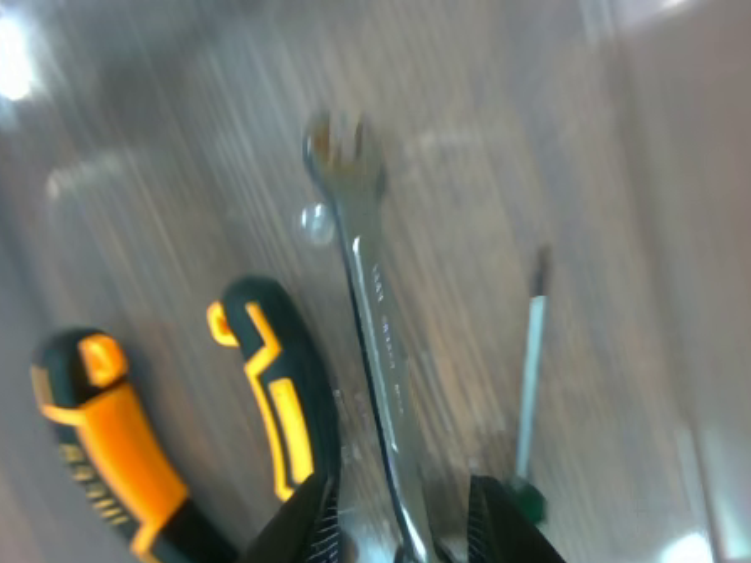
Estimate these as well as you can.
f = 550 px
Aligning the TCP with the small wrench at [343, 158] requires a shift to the left.
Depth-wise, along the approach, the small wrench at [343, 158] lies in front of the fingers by 7 centimeters.
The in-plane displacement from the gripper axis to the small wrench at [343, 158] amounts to 2 centimeters to the left and 5 centimeters up.
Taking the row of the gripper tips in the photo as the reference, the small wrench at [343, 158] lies above it.
